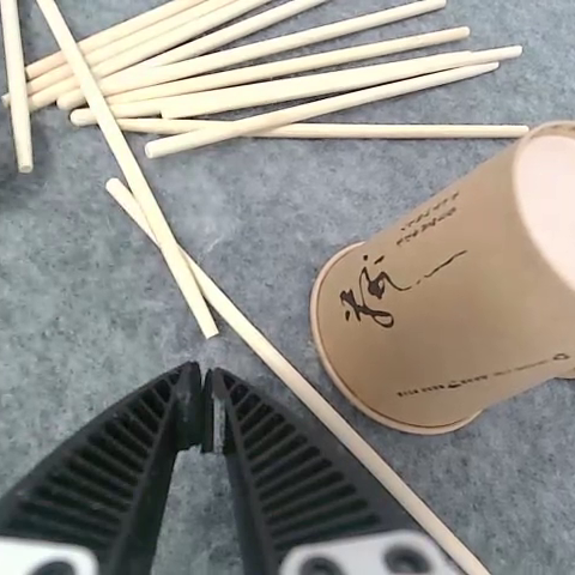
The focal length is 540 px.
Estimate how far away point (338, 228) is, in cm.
20.3
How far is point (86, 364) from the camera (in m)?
0.164
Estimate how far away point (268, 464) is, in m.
0.098
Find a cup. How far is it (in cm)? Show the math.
Pixel: (474, 302)
Endpoints: (434, 196), (548, 378)
Apparent size = √((548 - 434)² + (378 - 196)²) = 215 px
Real size ≈ 5.2 cm
Depth = focal length × real size / apparent size = 540 × 5.2 / 215 = 13.1 cm
